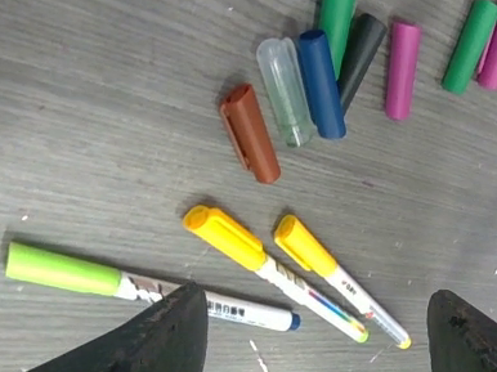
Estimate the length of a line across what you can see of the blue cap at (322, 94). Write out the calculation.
True size: about 4.2 cm
Edges: (309, 31), (331, 138)
Apparent size = sqrt((331 - 309)^2 + (138 - 31)^2) = 109 px
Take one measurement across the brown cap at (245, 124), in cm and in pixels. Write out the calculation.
True size: about 4.0 cm
Edges: (233, 88), (264, 182)
Apparent size = sqrt((264 - 233)^2 + (182 - 88)^2) = 99 px
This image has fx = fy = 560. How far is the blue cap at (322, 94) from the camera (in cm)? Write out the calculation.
Distance = focal length * true size / apparent size = 560 * 4.2 / 109 = 21.6 cm
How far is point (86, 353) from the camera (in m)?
0.095
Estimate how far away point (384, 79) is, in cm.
24.4
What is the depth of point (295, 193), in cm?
25.2
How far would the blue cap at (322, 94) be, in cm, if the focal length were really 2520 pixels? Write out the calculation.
Distance = focal length * true size / apparent size = 2520 * 4.2 / 109 = 97.1 cm
